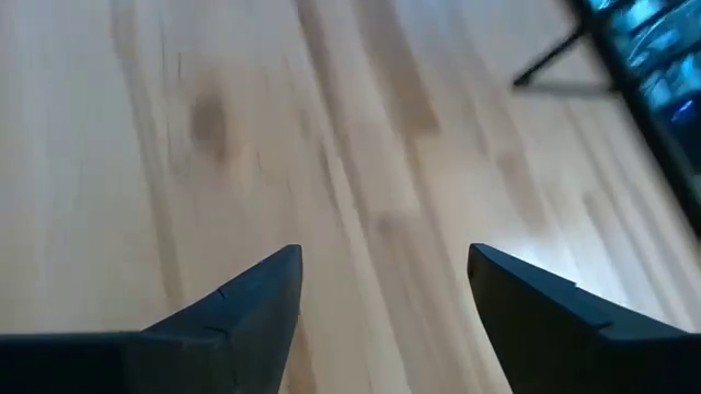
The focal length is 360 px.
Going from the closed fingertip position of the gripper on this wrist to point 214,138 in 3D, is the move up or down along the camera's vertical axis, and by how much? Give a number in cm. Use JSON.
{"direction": "up", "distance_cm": 4.7}

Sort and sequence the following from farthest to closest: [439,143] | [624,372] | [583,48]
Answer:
[583,48] > [439,143] > [624,372]

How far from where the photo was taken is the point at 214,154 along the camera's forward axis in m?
0.17

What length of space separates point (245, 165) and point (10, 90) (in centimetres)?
9.3

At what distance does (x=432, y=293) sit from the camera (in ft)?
0.65

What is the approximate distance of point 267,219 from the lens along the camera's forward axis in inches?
6.63

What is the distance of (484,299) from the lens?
0.313 feet

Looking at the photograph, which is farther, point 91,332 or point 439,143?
point 439,143

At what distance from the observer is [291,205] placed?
17.7 centimetres

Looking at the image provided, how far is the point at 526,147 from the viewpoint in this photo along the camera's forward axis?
0.970ft

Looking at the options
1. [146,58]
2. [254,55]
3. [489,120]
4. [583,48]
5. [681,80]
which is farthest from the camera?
[583,48]

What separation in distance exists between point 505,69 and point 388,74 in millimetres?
143

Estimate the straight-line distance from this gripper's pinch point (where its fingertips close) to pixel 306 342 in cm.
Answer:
7.3

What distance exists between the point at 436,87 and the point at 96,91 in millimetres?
211

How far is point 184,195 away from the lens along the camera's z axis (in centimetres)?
15.5

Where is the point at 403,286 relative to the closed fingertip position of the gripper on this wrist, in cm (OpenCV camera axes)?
(1.4, 2.9, 8.1)

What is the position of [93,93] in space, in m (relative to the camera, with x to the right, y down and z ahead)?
(-0.115, -0.045, 0.152)

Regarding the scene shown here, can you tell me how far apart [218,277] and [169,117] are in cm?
7.8

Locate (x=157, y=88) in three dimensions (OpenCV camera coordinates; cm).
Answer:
(-9.5, -5.2, 16.6)

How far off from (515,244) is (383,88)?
14.0 centimetres

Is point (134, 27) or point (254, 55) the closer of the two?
point (134, 27)

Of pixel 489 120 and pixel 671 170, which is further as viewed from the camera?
pixel 671 170

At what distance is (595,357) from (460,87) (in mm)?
256

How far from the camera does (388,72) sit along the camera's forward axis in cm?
24.8

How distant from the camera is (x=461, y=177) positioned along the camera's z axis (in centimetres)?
24.4

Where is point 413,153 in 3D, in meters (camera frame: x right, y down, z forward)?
(0.036, -0.028, 0.230)

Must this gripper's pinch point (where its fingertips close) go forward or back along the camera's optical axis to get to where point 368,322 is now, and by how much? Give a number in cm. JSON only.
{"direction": "forward", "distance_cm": 6.4}
